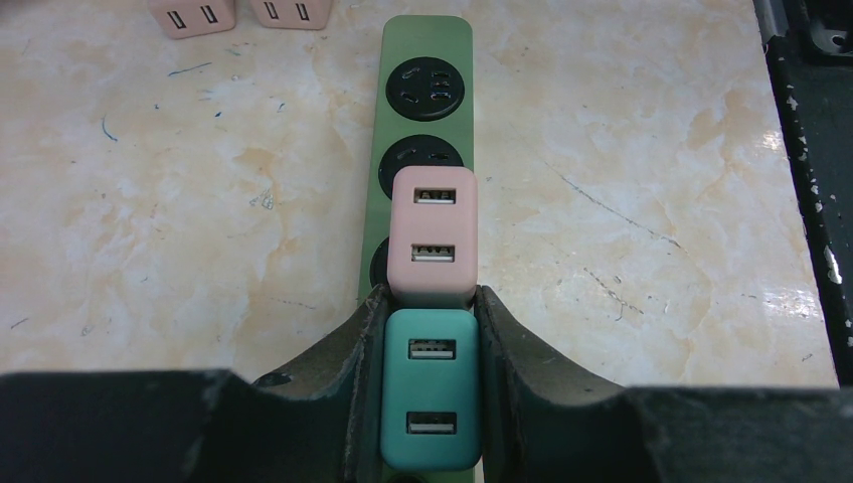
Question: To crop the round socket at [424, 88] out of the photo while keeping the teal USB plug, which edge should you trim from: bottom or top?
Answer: Top

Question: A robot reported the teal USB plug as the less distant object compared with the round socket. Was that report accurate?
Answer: Yes

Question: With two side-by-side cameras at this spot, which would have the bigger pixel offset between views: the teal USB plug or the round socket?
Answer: The teal USB plug

